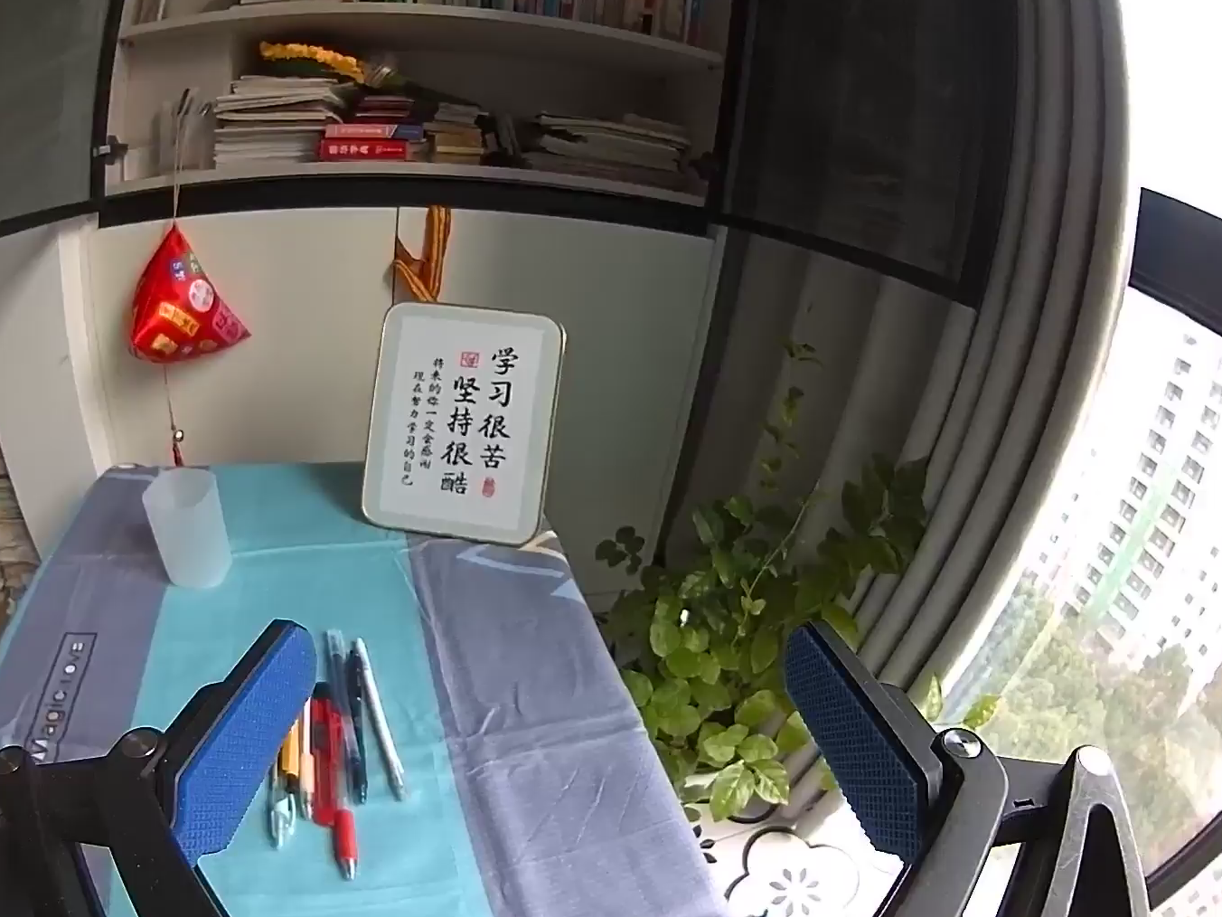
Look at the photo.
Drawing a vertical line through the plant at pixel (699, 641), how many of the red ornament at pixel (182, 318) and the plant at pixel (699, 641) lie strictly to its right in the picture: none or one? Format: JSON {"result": "none"}
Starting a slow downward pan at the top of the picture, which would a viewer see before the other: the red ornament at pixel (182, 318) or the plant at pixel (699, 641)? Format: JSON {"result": "the red ornament"}
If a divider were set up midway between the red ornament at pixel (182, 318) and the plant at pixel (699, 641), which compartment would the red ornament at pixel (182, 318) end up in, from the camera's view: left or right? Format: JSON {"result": "left"}
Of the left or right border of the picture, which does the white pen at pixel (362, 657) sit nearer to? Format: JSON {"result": "left"}
